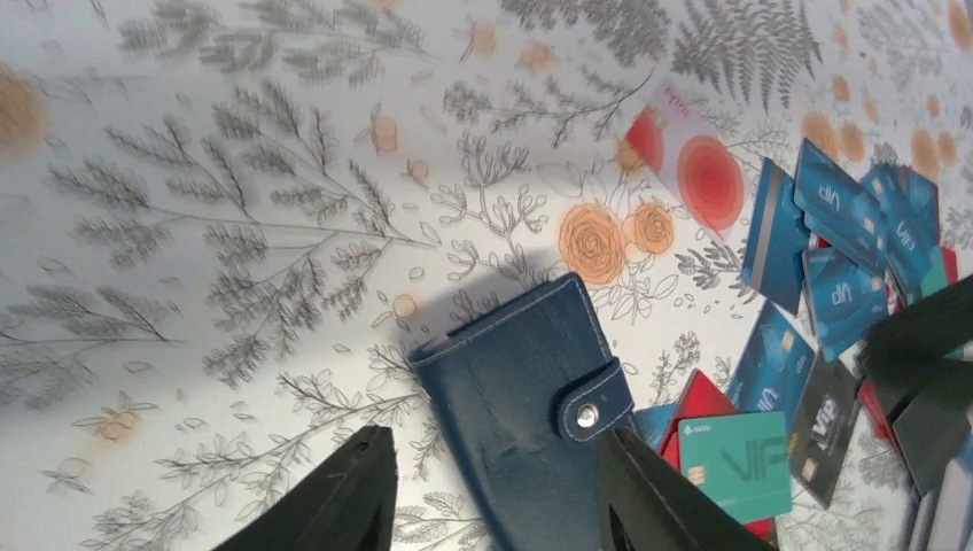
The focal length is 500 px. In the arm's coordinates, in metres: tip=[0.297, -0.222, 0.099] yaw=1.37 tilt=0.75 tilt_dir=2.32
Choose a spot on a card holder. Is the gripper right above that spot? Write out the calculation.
Card holder: at (521, 375)
Going straight down, the gripper lands at: (373, 406)
Offset right in the image ≈ 0.052 m
Offset up in the image ≈ 0.010 m
Image right, in the arm's axes = (cos(yaw), sin(yaw)) = (cos(1.37), sin(1.37)) = (0.199, 0.980)
Image up, in the arm's axes = (-sin(yaw), cos(yaw)) = (-0.980, 0.199)
Move = offset right × image right + offset up × image up = 0.052 × (0.199, 0.980) + 0.010 × (-0.980, 0.199) = (0.001, 0.053) m
New position = tip + move = (0.297, -0.222) + (0.001, 0.053) = (0.298, -0.169) m
Length of the move = √(0.001² + 0.053²) = 0.053 m
Lined up (within 0.02 m)? 0.053 ≥ 0.02, so no
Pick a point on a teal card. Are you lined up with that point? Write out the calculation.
Teal card: at (734, 444)
Going straight down, the gripper lands at: (373, 406)
Offset right in the image ≈ 0.188 m
Offset up in the image ≈ -0.030 m
Image right, in the arm's axes = (cos(yaw), sin(yaw)) = (cos(1.37), sin(1.37)) = (0.199, 0.980)
Image up, in the arm's axes = (-sin(yaw), cos(yaw)) = (-0.980, 0.199)
Move = offset right × image right + offset up × image up = 0.188 × (0.199, 0.980) + (-0.030) × (-0.980, 0.199) = (0.067, 0.178) m
New position = tip + move = (0.297, -0.222) + (0.067, 0.178) = (0.364, -0.044) m
Length of the move = √(0.067² + 0.178²) = 0.190 m
Lined up (within 0.02 m)? 0.190 ≥ 0.02, so no
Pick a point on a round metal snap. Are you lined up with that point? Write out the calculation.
Round metal snap: at (589, 412)
Going straight down, the gripper lands at: (373, 406)
Offset right in the image ≈ 0.080 m
Offset up in the image ≈ -0.005 m
Image right, in the arm's axes = (cos(yaw), sin(yaw)) = (cos(1.37), sin(1.37)) = (0.199, 0.980)
Image up, in the arm's axes = (-sin(yaw), cos(yaw)) = (-0.980, 0.199)
Move = offset right × image right + offset up × image up = 0.080 × (0.199, 0.980) + (-0.005) × (-0.980, 0.199) = (0.021, 0.077) m
New position = tip + move = (0.297, -0.222) + (0.021, 0.077) = (0.318, -0.145) m
Length of the move = √(0.021² + 0.077²) = 0.080 m
Lined up (within 0.02 m)? 0.080 ≥ 0.02, so no
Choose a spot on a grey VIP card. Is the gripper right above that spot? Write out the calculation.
Grey VIP card: at (825, 416)
Going straight down, the gripper lands at: (373, 406)
Offset right in the image ≈ 0.274 m
Offset up in the image ≈ -0.022 m
Image right, in the arm's axes = (cos(yaw), sin(yaw)) = (cos(1.37), sin(1.37)) = (0.199, 0.980)
Image up, in the arm's axes = (-sin(yaw), cos(yaw)) = (-0.980, 0.199)
Move = offset right × image right + offset up × image up = 0.274 × (0.199, 0.980) + (-0.022) × (-0.980, 0.199) = (0.076, 0.264) m
New position = tip + move = (0.297, -0.222) + (0.076, 0.264) = (0.373, 0.042) m
Length of the move = √(0.076² + 0.264²) = 0.275 m
Lined up (within 0.02 m)? 0.275 ≥ 0.02, so no
